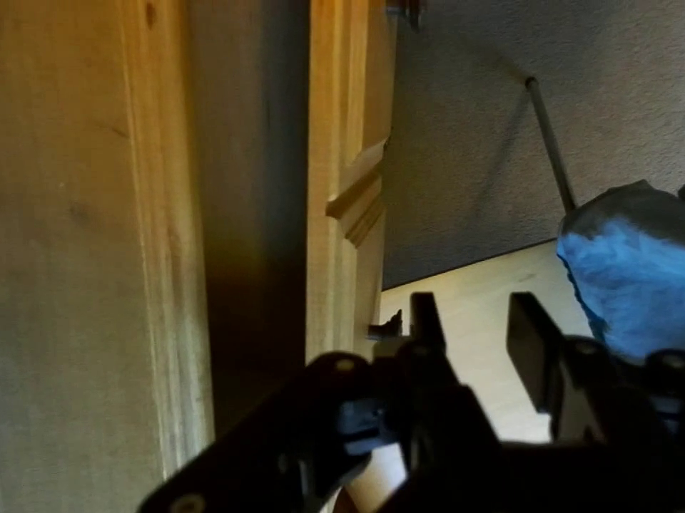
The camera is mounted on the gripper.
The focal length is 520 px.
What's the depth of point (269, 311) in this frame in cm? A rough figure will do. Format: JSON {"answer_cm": 38}
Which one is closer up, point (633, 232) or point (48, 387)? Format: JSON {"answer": "point (48, 387)"}
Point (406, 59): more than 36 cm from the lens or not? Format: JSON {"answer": true}
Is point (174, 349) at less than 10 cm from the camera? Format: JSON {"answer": false}
